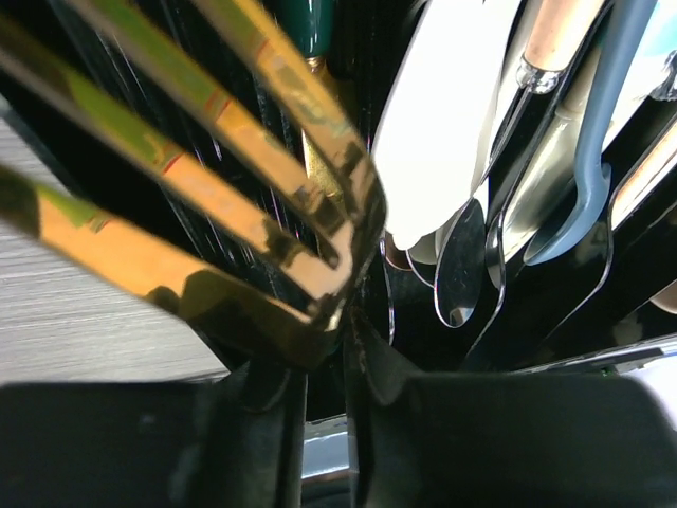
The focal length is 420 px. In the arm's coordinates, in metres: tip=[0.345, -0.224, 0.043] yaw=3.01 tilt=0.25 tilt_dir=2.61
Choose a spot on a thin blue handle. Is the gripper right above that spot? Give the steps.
Thin blue handle: at (633, 20)
Where the gripper would land: (317, 259)
Gap right in the image ≈ 0.054 m
Gap up in the image ≈ 0.097 m
Image right, in the arm's axes = (cos(yaw), sin(yaw)) = (cos(3.01), sin(3.01)) = (-0.991, 0.131)
Image up, in the arm's axes = (-sin(yaw), cos(yaw)) = (-0.131, -0.991)
Move = gap right × image right + gap up × image up = 0.054 × (-0.991, 0.131) + 0.097 × (-0.131, -0.991) = (-0.066, -0.089) m
Target = tip + move = (0.345, -0.224) + (-0.066, -0.089) = (0.279, -0.313) m
Length of the move = √((-0.066)² + (-0.089)²) = 0.111 m
Lined up (within 0.02 m)? 0.111 ≥ 0.02, so no
